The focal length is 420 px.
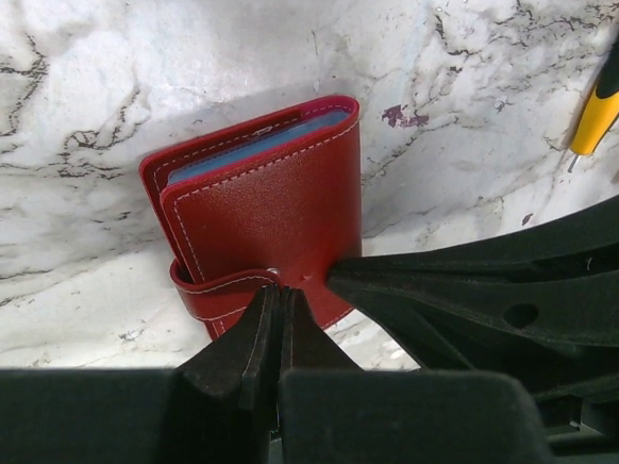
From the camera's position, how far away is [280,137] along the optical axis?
0.139m

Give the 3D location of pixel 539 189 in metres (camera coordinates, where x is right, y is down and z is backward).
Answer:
(0.141, -0.026, -0.257)

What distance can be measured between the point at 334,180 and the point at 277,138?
0.025 metres

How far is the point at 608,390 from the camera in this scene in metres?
0.113

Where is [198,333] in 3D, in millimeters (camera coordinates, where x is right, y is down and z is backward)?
(-52, 47, -191)

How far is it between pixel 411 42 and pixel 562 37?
8.6 centimetres

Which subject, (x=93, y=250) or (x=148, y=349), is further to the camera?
(x=148, y=349)

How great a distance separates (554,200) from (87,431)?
0.997ft

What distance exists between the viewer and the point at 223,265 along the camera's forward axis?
0.143m

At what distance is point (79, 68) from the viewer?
110mm

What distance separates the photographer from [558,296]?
0.115 m

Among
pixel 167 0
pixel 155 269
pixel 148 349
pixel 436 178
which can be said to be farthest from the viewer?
pixel 436 178

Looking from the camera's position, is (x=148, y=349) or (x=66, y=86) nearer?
(x=66, y=86)

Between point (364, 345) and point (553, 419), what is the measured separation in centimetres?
14.9

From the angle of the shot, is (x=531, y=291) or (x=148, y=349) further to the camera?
(x=148, y=349)

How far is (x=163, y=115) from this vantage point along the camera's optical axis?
12.8 centimetres

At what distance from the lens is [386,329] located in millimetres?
176

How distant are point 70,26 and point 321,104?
79 mm

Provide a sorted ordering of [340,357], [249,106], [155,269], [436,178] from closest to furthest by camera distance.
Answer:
[340,357]
[249,106]
[155,269]
[436,178]

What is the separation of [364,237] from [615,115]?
14.7 centimetres

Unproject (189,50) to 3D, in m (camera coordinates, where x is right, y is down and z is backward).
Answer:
(-0.035, -0.052, -0.121)

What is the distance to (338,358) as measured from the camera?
0.273 ft

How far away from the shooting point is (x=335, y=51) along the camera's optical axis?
14.2 cm
